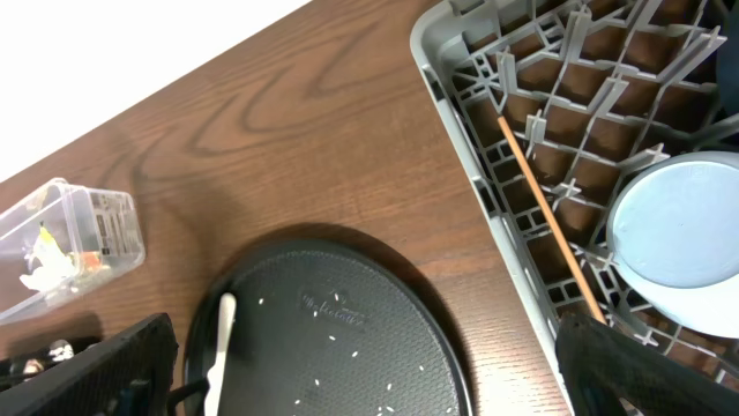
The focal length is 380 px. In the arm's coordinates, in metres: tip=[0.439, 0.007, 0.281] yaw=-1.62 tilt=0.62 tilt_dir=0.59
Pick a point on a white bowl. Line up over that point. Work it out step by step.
White bowl: pixel (673, 218)
Where the gripper would land: (483, 259)
Offset right in the image ≈ 0.122 m
Offset up in the image ≈ 0.037 m
Image right, in the arm's axes = (cos(yaw), sin(yaw)) = (cos(-1.62), sin(-1.62)) = (-0.049, -0.999)
Image up, in the arm's axes = (-sin(yaw), cos(yaw)) = (0.999, -0.049)
Move = offset right × image right + offset up × image up = 0.122 × (-0.049, -0.999) + 0.037 × (0.999, -0.049) = (0.031, -0.124) m
Target = tip + move = (0.439, 0.007) + (0.031, -0.124) = (0.470, -0.117) m
Distance to move = √(0.031² + (-0.124)²) = 0.128 m
Lined up before moving (within 0.02 m)? 0.128 ≥ 0.02, so no
